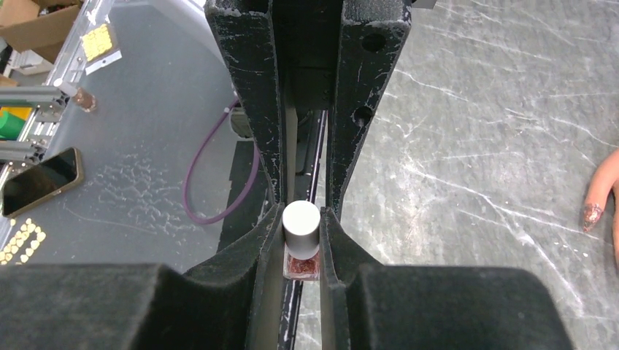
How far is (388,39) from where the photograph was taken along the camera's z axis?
0.325 ft

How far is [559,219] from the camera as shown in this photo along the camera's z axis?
0.374 meters

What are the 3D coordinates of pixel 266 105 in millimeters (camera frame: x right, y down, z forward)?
(-20, -28, 128)

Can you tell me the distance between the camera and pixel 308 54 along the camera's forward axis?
13.0 centimetres

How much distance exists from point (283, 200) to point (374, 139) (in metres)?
0.322

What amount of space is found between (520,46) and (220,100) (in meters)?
0.471

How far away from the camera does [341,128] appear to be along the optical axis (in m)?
0.131

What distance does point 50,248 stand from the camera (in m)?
0.500

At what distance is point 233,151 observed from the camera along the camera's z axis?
0.488 m

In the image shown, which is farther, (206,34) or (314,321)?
(314,321)

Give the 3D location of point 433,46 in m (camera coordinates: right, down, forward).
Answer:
(0.186, -0.199, 0.493)

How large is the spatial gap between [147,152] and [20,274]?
0.554 metres

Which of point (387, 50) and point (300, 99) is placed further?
point (300, 99)

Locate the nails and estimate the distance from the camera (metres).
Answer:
[591,213], 0.354 metres

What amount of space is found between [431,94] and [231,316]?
1.552ft

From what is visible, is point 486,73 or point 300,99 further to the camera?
point 486,73

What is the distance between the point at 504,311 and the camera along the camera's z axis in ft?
0.101

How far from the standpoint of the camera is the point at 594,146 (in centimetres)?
39.5
